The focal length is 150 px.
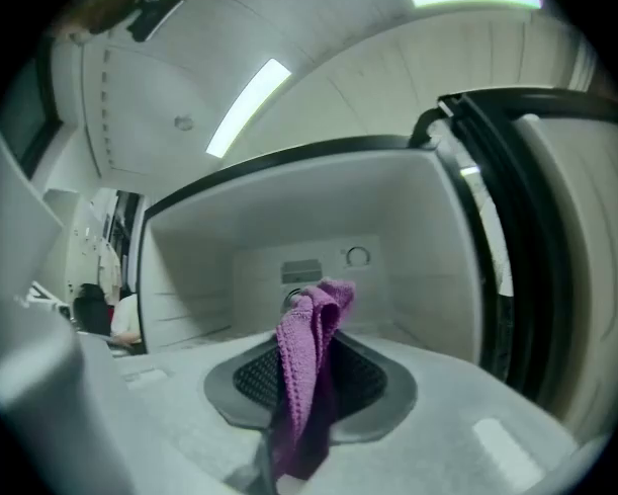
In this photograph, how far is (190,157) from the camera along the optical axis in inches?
65.41

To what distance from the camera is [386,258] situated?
0.834 feet

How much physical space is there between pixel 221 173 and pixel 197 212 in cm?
6.4

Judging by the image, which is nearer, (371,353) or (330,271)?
(371,353)

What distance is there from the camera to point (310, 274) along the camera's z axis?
310mm

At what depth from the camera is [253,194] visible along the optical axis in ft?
0.507

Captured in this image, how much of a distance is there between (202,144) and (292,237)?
7.271 ft

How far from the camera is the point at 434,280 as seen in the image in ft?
0.388

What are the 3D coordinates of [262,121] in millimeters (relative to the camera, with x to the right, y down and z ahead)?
(-529, -1412, 1424)

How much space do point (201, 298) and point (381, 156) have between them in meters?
0.348

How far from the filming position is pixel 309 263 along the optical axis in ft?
1.036

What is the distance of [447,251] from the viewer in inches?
3.80

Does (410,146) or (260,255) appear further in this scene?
(260,255)

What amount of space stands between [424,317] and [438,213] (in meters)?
0.117

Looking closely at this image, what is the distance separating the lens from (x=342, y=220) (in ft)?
0.766

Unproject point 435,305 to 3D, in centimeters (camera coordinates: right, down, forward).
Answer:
(12.3, 5.6, 11.7)

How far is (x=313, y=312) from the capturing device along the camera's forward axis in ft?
0.280

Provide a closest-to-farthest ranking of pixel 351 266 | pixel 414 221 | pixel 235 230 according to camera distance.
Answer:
pixel 414 221 < pixel 235 230 < pixel 351 266

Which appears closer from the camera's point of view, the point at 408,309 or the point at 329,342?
the point at 329,342

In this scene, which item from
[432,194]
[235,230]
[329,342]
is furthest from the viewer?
[235,230]

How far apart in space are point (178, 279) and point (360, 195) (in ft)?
1.001

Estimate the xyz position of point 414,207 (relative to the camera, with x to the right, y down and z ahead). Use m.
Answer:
(0.107, -0.042, 0.135)

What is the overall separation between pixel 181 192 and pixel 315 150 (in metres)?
0.167
